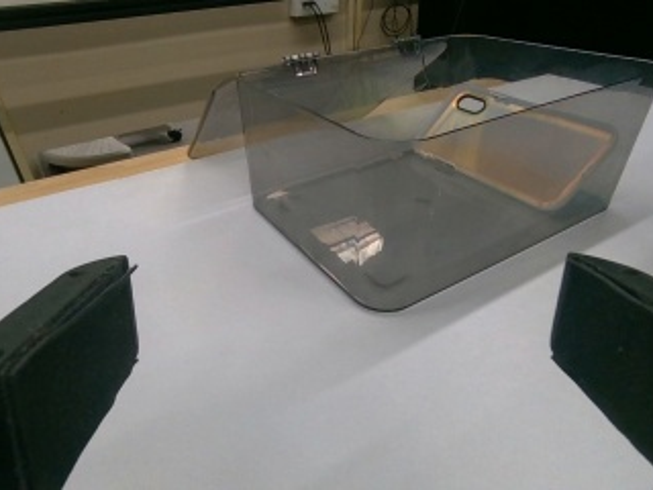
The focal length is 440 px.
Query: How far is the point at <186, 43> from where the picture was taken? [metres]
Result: 1.311 metres
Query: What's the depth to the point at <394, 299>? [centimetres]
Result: 23.8 centimetres
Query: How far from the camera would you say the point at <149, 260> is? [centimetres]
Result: 28.5 centimetres
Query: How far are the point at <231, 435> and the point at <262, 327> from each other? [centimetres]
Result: 6.3 centimetres
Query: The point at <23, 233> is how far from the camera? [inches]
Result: 12.3 inches
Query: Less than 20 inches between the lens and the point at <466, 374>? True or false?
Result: true
